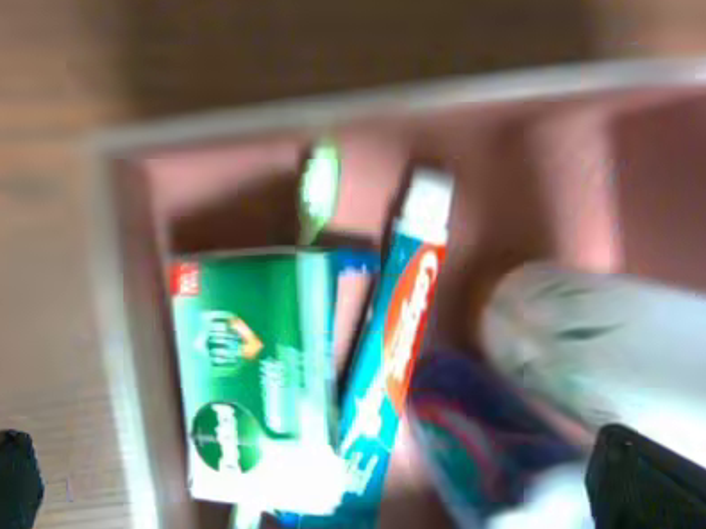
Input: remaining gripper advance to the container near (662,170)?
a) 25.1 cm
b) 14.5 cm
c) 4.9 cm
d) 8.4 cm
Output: b
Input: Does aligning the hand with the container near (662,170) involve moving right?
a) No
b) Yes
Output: b
